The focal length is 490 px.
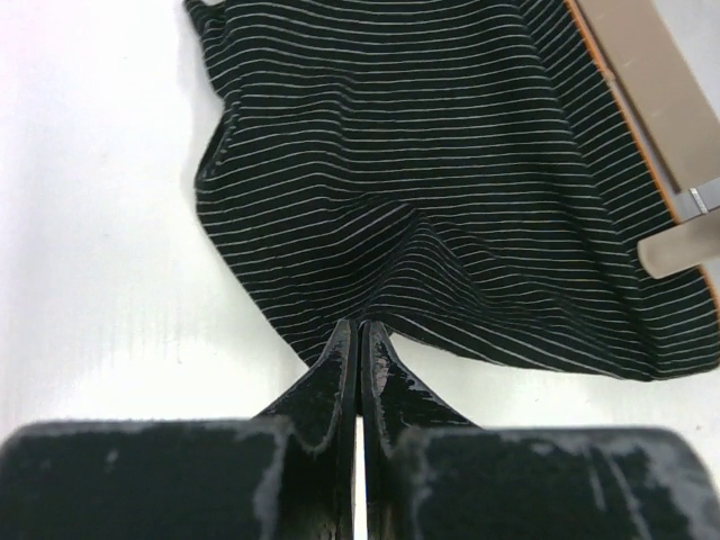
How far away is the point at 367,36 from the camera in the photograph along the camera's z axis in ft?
0.77

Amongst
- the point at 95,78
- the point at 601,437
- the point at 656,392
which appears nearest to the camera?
the point at 601,437

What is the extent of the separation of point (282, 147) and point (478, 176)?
3.67 inches

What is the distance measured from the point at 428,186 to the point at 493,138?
4.1 centimetres

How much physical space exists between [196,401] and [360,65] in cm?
17.0

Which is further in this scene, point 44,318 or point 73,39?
point 73,39

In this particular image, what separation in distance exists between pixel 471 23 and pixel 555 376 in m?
0.18

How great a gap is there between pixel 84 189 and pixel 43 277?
0.04 m

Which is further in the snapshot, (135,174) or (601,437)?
(135,174)

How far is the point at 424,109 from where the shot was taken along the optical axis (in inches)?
9.24

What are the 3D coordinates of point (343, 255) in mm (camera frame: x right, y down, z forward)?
(-7, -6, 216)

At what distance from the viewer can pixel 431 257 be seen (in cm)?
21.9

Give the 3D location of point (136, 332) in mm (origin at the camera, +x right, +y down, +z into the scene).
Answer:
(-93, 26, 204)

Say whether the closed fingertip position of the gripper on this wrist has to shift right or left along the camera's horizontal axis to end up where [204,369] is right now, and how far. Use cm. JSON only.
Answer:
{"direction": "left", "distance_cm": 6.7}

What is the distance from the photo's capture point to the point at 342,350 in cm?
11.7

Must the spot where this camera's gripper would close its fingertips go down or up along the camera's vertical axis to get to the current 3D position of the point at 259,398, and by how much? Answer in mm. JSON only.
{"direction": "down", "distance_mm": 36}

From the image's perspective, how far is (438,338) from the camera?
0.21 metres

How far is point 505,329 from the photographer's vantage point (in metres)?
0.21

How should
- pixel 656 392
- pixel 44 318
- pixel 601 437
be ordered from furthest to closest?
pixel 656 392 > pixel 44 318 > pixel 601 437

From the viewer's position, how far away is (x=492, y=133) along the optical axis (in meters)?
0.24

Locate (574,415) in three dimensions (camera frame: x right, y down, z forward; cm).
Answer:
(10.4, 7.1, 23.3)

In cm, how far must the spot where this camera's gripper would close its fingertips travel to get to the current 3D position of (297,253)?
7.4

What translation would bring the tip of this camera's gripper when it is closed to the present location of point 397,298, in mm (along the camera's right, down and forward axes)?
(15, -7, 54)

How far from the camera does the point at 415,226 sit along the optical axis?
225mm

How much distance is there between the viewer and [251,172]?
21.3 centimetres

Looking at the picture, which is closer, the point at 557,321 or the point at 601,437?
the point at 601,437

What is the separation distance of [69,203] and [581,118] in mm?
237
